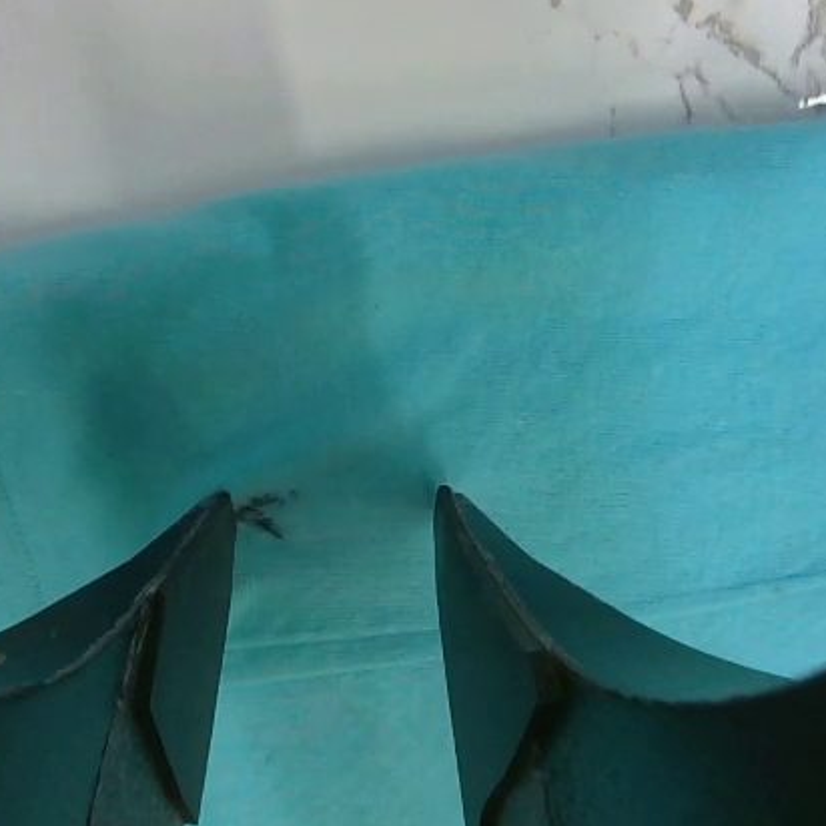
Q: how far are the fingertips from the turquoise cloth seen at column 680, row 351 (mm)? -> 75
